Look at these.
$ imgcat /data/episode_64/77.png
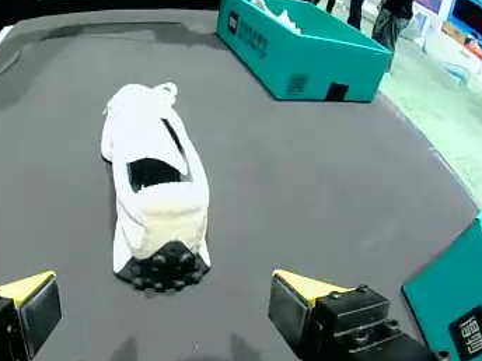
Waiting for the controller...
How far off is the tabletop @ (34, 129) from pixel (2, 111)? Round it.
10 cm.
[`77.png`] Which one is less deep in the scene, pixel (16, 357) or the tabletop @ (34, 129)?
Pixel (16, 357).
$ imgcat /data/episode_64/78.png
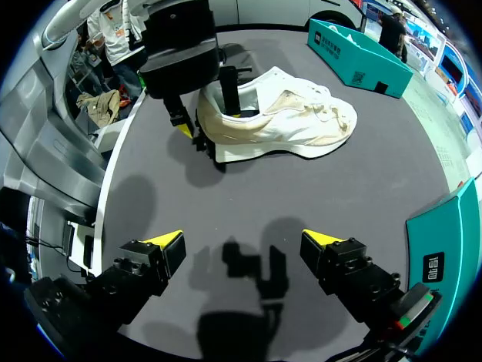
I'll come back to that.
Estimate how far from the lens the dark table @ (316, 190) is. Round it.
24 cm.
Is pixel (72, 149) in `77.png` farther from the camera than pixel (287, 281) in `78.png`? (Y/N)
Y.
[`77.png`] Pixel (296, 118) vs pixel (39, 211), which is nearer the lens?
Pixel (39, 211).
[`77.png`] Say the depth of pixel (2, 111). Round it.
37 cm.
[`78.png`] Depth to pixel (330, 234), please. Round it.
21 cm.
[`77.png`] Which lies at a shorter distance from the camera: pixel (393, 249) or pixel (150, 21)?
Pixel (393, 249).
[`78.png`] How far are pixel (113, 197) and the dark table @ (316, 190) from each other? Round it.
39 cm.
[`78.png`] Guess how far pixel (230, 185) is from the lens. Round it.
26 cm.
